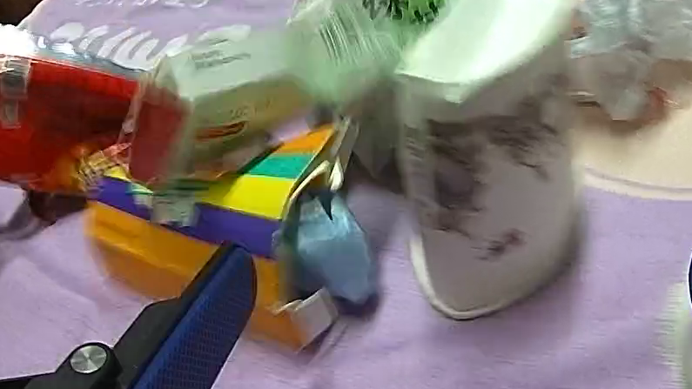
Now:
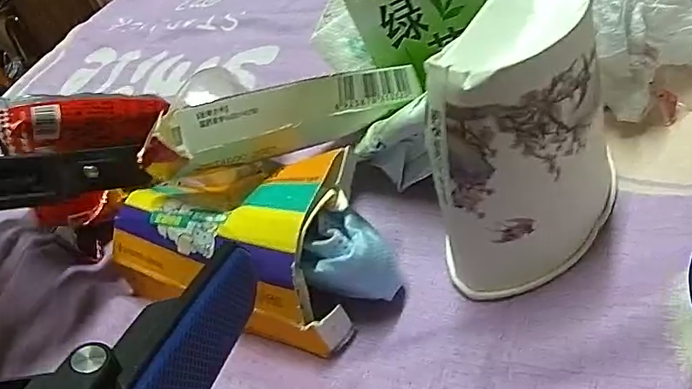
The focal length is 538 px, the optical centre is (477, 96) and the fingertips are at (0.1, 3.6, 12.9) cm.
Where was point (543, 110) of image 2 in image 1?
[529, 115]
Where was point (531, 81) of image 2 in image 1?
[519, 86]
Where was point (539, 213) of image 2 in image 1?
[528, 224]
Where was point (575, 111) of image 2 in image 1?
[561, 113]
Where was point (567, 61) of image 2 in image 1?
[554, 62]
